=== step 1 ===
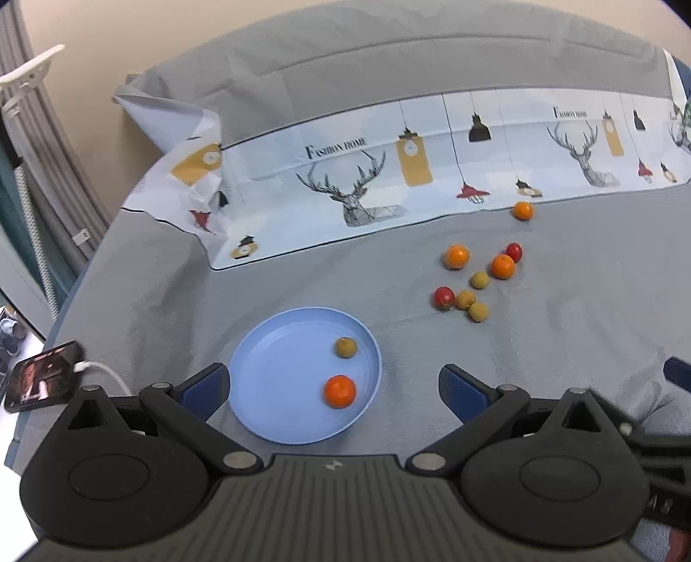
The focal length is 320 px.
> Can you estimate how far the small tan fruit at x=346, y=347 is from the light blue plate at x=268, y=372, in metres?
0.107 meters.
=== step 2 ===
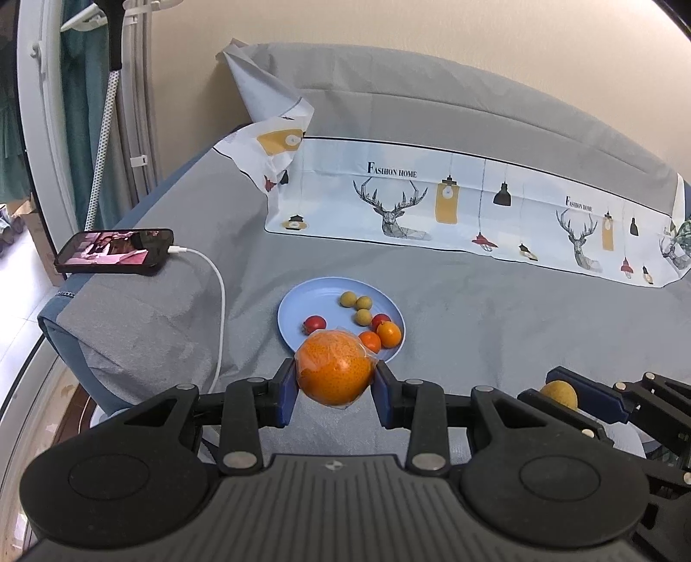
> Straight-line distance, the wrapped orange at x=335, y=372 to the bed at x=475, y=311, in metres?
0.511 meters.
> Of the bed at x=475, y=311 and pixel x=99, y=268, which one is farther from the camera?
The bed at x=475, y=311.
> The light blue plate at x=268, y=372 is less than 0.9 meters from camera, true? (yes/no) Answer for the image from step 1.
Yes.
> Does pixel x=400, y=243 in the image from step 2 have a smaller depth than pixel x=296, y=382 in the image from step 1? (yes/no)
No.
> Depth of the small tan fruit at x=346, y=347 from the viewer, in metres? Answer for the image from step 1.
0.395 meters.
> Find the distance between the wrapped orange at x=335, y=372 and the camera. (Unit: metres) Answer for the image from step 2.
0.125 meters.
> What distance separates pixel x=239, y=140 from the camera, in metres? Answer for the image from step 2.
0.600 meters.
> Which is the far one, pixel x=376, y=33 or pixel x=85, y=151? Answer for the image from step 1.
Pixel x=85, y=151.
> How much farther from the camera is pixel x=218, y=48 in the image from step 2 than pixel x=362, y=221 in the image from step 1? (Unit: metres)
0.107 meters.
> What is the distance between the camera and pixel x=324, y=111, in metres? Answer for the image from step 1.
0.576 meters.
